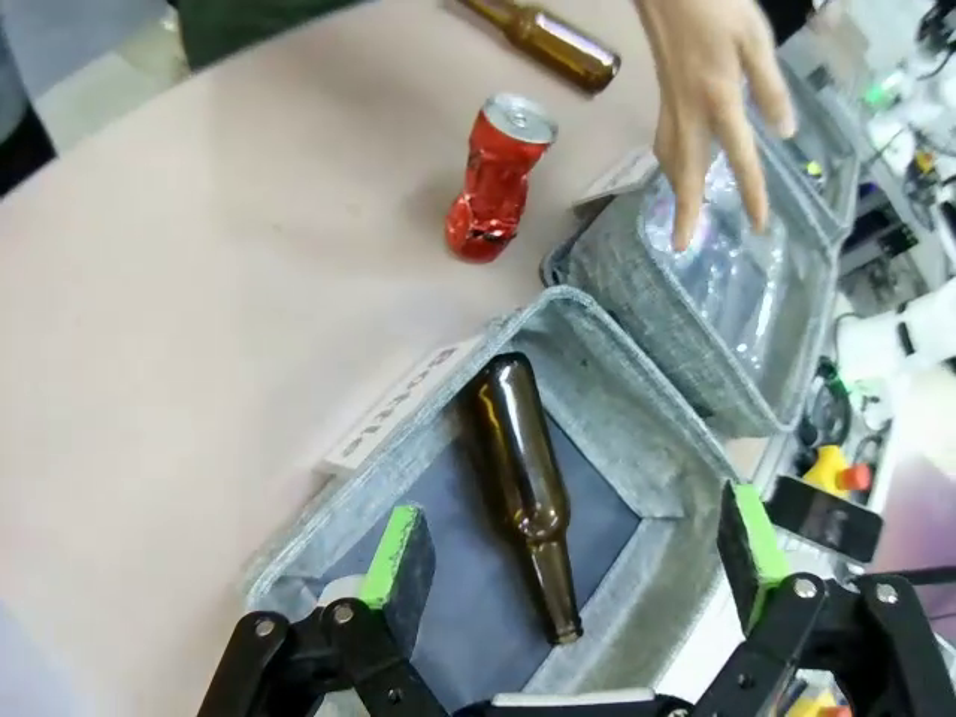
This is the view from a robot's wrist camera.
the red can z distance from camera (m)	0.339
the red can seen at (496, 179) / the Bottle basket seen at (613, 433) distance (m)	0.206
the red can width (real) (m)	0.043
